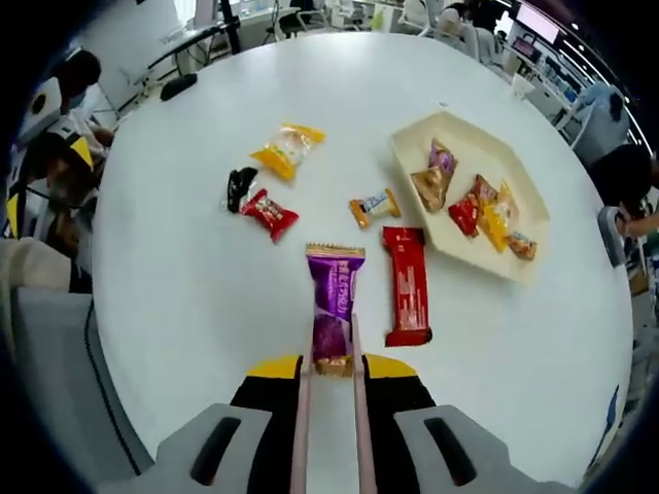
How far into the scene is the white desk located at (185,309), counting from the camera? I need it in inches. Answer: Estimated at 6.1in.
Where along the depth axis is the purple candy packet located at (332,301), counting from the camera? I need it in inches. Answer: It's 5.2in away.
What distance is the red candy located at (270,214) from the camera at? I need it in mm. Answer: About 173mm.
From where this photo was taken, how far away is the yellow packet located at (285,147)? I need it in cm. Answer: Roughly 18.8cm from the viewpoint.
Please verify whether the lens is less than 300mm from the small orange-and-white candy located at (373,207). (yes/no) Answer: yes
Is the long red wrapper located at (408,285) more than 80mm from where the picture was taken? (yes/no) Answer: yes
